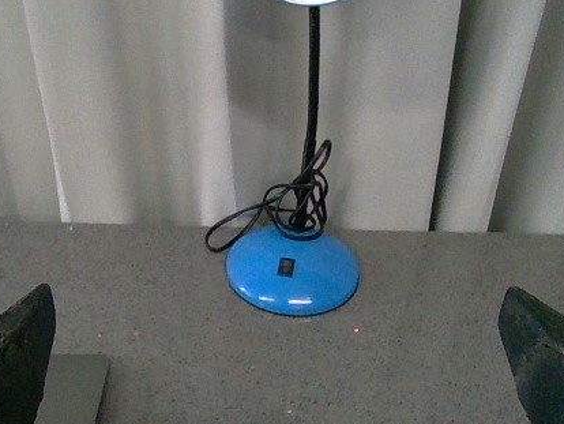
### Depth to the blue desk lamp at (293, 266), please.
21.3 inches

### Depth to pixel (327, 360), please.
19.1 inches

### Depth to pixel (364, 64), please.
21.2 inches

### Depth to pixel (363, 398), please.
17.9 inches

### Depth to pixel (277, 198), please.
23.7 inches

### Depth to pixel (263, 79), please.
22.1 inches

